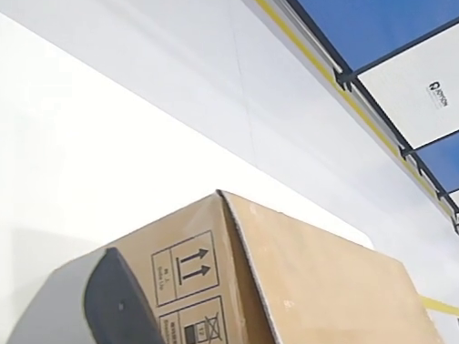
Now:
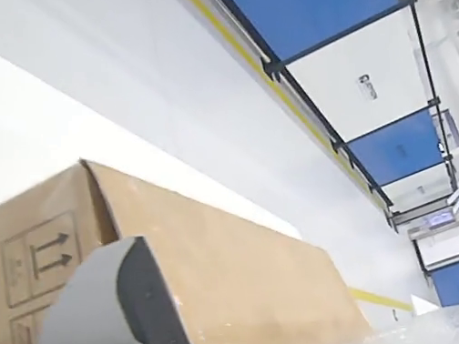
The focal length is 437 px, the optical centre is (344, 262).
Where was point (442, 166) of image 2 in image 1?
out of view
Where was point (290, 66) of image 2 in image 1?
[362, 76]
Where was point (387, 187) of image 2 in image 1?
[455, 193]
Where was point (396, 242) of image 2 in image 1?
out of view
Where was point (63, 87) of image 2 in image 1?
[158, 104]
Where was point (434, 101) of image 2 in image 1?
out of view
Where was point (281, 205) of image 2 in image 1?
[351, 211]
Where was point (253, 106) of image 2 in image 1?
[326, 115]
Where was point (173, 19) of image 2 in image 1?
[253, 35]
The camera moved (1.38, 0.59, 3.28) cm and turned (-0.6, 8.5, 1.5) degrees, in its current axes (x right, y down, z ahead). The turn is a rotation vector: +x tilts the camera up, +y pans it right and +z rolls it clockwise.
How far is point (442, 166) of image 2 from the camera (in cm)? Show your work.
In image 1: out of view, so can't triangulate
Depth by eye: about 539.4 cm
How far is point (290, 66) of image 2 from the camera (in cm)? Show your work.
In image 1: (362, 76)
Lens distortion: small
Corrected for the turn = (362, 76) rotated by (0.6, -8.5, -1.5) degrees = (292, 70)
Shift in y = 70 - 66 = 4 px, too small to triangulate
Depth by eye: about 322.6 cm
